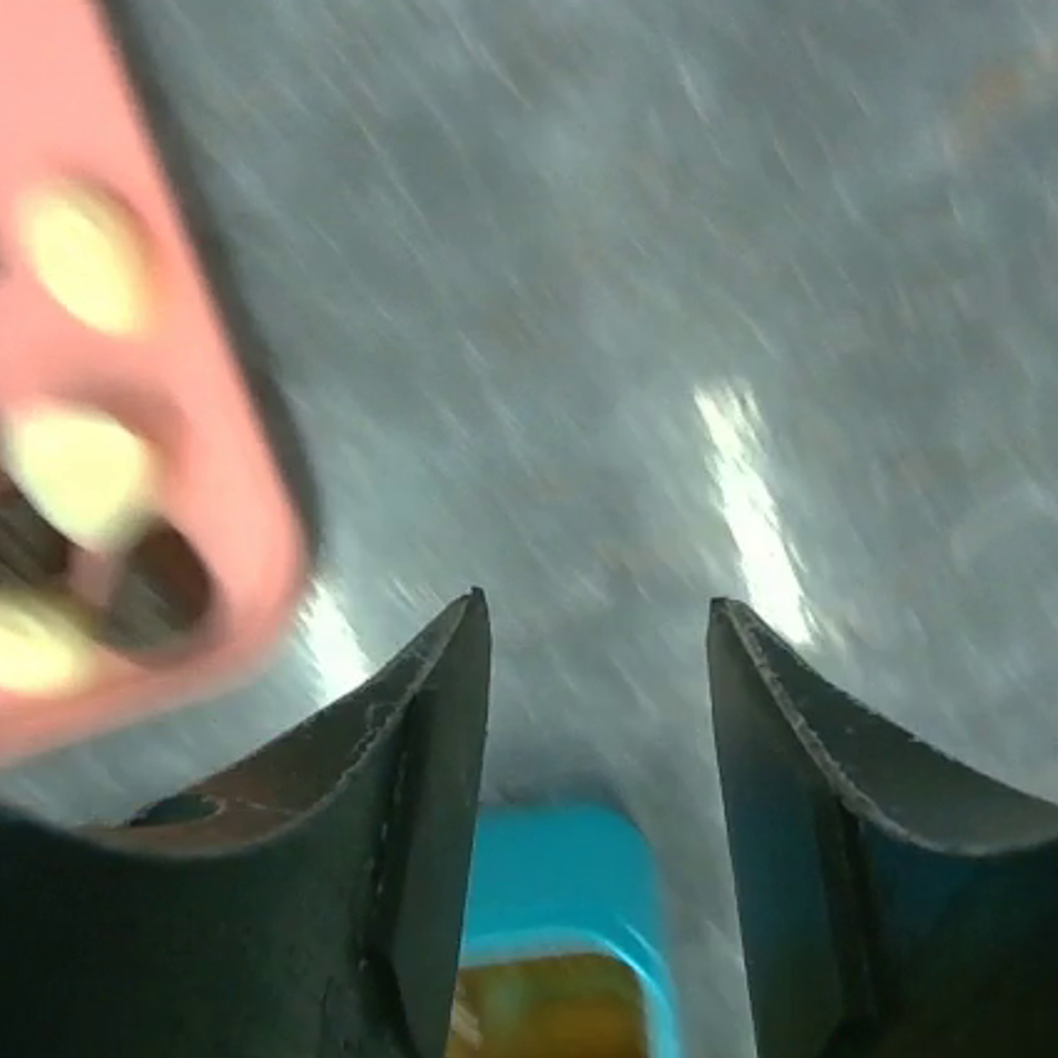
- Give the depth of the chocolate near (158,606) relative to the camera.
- 24.0 centimetres.
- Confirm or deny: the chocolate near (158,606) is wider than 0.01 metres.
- Yes.
